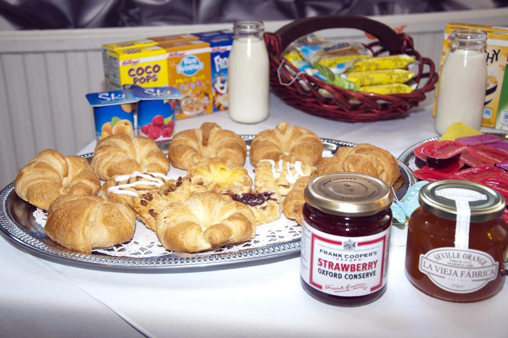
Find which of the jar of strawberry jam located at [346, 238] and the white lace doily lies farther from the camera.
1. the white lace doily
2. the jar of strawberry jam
1.

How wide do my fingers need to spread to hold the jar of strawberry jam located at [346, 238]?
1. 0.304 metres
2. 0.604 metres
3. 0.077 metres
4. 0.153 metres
3.

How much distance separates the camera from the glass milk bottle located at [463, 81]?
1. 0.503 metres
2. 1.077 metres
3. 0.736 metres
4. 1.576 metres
2.

